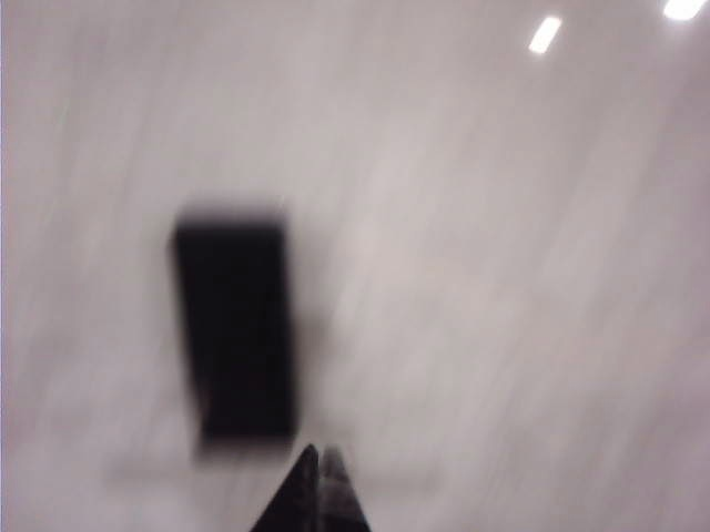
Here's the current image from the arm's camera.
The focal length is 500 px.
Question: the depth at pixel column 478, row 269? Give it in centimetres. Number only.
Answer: 25.8

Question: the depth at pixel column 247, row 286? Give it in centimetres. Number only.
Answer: 24.5

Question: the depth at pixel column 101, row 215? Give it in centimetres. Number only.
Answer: 24.0

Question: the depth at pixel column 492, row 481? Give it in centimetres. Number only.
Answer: 29.7

